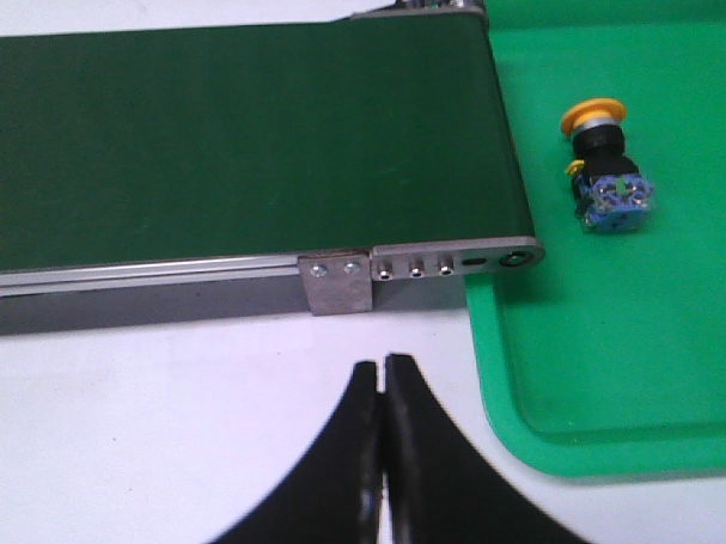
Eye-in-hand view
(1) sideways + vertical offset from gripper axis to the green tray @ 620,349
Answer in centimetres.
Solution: Right 12.2 cm, down 9.0 cm.
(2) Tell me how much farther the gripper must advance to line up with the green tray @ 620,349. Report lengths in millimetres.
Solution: 174 mm.
